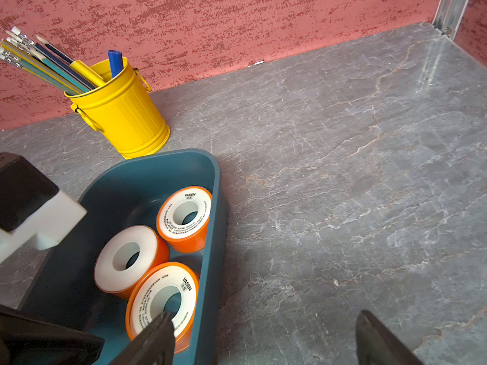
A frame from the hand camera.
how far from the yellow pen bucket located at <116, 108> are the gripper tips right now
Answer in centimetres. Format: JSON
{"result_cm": 34.1}
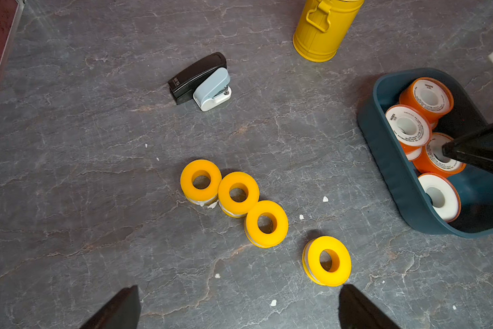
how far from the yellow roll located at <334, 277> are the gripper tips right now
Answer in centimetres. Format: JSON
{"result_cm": 24.1}
